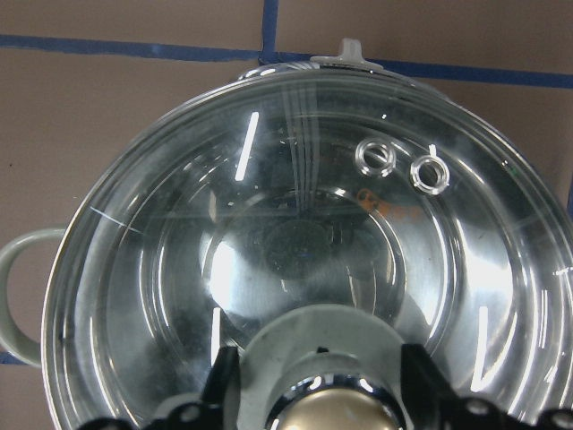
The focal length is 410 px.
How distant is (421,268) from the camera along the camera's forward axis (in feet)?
0.777

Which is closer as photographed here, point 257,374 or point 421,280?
point 257,374

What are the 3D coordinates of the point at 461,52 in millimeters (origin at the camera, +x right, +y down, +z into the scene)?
(122, -115, 297)

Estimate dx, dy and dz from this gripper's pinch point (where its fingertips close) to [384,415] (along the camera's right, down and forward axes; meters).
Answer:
(0.017, 0.001, -0.036)

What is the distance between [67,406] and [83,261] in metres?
0.065

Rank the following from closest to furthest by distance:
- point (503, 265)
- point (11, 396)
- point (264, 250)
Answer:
point (503, 265), point (264, 250), point (11, 396)

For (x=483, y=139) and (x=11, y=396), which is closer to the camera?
(x=483, y=139)

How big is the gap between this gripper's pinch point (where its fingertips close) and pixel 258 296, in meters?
0.081

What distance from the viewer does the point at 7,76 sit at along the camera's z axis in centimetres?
29.0

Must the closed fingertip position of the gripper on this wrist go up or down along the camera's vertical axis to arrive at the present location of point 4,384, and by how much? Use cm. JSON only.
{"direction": "down", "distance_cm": 7.7}

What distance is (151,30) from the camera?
0.288m

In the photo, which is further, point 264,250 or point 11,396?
point 11,396

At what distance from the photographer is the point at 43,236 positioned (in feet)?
0.609

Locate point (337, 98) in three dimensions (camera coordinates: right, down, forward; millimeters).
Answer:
(20, -50, 181)

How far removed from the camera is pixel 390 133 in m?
0.191

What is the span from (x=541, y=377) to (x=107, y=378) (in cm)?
20.4

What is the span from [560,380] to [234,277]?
6.58 inches

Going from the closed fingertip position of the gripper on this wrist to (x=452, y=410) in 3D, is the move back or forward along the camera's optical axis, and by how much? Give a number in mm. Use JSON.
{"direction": "back", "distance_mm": 51}

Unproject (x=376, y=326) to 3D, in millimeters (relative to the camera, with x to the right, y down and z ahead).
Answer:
(31, 41, 150)

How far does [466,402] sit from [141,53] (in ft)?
0.941

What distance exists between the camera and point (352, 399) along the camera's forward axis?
0.124 metres

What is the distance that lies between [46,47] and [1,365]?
24.6 centimetres

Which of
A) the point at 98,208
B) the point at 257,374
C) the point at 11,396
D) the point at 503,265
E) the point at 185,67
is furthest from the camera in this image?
the point at 11,396

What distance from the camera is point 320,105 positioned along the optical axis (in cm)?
18.3

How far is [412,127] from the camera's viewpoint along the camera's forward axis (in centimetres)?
18.5

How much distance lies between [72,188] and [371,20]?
24.8 centimetres

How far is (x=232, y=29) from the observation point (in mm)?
290
